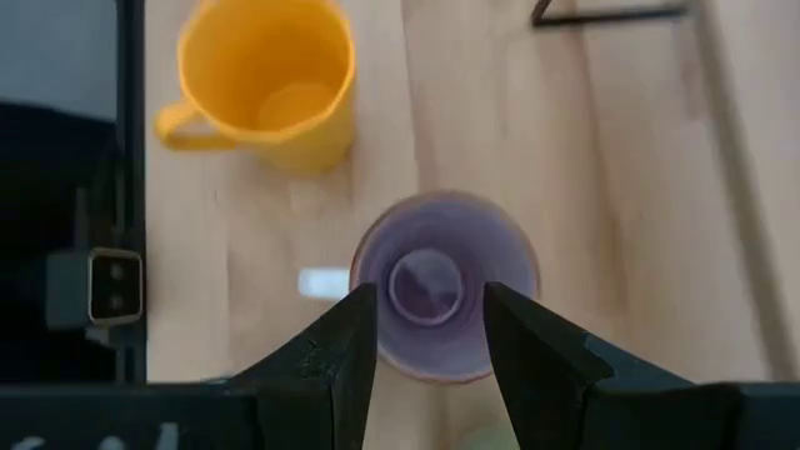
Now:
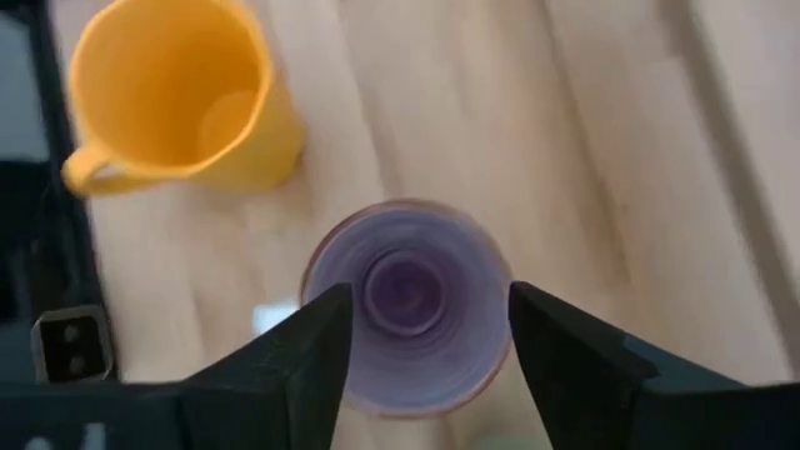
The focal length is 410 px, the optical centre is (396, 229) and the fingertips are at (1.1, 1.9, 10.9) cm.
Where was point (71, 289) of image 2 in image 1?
[117, 233]
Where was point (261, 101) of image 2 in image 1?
[342, 92]
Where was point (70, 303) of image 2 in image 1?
[117, 244]
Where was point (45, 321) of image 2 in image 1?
[97, 256]
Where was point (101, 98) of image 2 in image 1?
[201, 64]
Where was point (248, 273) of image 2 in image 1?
[283, 244]
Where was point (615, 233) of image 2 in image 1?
[620, 257]
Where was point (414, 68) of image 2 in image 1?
[463, 86]
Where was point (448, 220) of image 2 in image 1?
[488, 214]
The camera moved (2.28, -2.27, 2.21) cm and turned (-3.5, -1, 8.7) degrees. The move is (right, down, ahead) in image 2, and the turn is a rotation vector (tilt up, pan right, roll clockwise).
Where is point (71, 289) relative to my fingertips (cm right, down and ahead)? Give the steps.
In image 1: (117, 233)
Lens distortion: small
Without the rotation = (117, 233) rotated by (3.5, 1, -8.7) degrees = (130, 249)
Disparity in x = 130 - 71 = 59 px
Pixels from centre = 130 - 396 = -266 px
Depth = (focal length * move right - pixels from centre * move ahead) / disparity = (410 * 2.28 - (-266) * 2.21) / 59 = (934.8 - (-587.86)) / 59 = 1522.66 / 59 = 25.8 cm
Right of the camera: about -20.7 cm
Down from the camera: about 3.8 cm
Offset = (right, down, depth) - fingertips = (-20.7, 3.8, 25.8) - (1.1, 1.9, 10.9) = (-21.8, 1.9, 14.9) cm
Between the fingers? no
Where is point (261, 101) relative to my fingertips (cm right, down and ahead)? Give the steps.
In image 1: (342, 92)
Lens distortion: small
Without the rotation = (342, 92) rotated by (3.5, 1, -8.7) degrees = (326, 74)
Disparity in x = 326 - 261 = 65 px
Pixels from centre = 326 - 396 = -70 px
Depth = (focal length * move right - pixels from centre * move ahead) / disparity = (410 * 2.28 - (-70) * 2.21) / 65 = (934.8 - (-154.7)) / 65 = 1089.5 / 65 = 16.8 cm
Right of the camera = (x - centre x) * depth / focal length = (261 - 396) * 16.8 / 410 = -5.5 cm
Down from the camera = (y - centre y) * depth / focal length = (101 - 229) * 16.8 / 410 = -5.2 cm
Offset = (right, down, depth) - fingertips = (-5.5, -5.2, 16.8) - (1.1, 1.9, 10.9) = (-6.6, -7.1, 5.9) cm
Between the fingers? no
